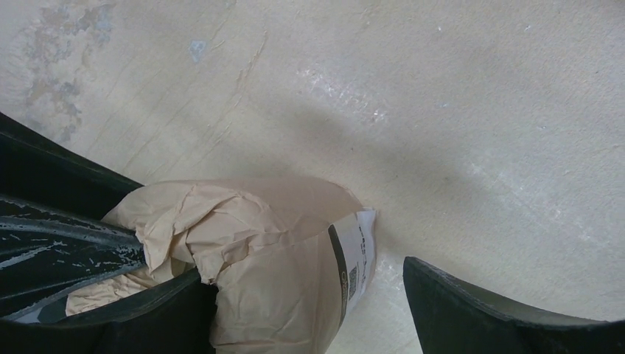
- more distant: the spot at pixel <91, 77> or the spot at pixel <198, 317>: The spot at pixel <91, 77>
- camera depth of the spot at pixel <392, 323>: 8.3 in
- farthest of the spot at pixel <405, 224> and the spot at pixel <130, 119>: The spot at pixel <130, 119>
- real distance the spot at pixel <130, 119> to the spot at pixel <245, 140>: 4.7 in
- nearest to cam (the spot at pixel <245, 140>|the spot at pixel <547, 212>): The spot at pixel <547, 212>
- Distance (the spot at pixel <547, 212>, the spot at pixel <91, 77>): 14.8 in
